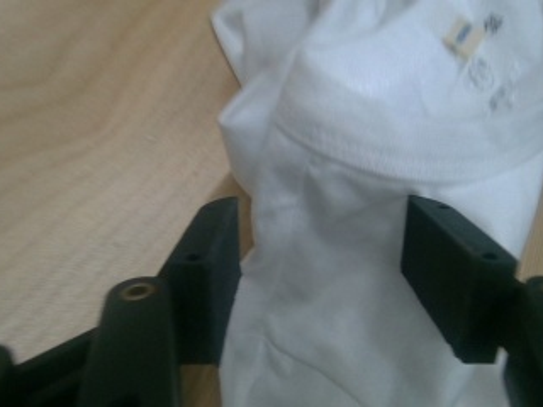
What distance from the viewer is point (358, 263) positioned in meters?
0.102

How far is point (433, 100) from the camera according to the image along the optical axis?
10.4 cm

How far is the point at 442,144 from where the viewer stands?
0.317ft

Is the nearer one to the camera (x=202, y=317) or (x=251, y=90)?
(x=202, y=317)

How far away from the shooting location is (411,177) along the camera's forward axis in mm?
95

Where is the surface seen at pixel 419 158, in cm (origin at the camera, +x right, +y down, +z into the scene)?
(3.9, -1.2, 9.6)

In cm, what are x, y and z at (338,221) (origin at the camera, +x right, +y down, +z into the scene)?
(1.8, 0.5, 9.8)

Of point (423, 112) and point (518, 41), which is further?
point (518, 41)

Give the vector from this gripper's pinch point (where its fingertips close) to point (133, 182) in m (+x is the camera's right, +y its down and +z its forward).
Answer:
(-0.060, -0.015, 0.012)

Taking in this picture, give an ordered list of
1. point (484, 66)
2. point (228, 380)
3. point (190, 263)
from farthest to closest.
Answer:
point (484, 66) > point (228, 380) > point (190, 263)

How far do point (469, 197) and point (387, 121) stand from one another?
0.105ft

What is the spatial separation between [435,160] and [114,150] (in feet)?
0.336

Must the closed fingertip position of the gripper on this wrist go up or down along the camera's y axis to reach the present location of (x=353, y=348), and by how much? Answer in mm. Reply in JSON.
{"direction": "down", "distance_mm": 32}

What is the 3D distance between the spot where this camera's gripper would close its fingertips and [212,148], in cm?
5.3

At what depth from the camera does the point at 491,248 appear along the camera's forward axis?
0.073 m

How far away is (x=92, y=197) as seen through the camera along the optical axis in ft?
0.391

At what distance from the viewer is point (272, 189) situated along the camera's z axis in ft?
0.324

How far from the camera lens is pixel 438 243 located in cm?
8.3

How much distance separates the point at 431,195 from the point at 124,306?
7.9cm

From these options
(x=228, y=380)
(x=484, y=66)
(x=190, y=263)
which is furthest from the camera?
(x=484, y=66)

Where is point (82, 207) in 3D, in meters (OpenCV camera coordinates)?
(-0.059, 0.001, 0.117)

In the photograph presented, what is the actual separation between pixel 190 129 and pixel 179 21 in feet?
0.180

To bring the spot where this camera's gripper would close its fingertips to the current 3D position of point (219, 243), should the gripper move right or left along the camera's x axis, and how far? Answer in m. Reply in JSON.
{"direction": "left", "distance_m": 0.025}

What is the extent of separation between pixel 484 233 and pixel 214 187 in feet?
0.290

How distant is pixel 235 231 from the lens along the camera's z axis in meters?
0.093
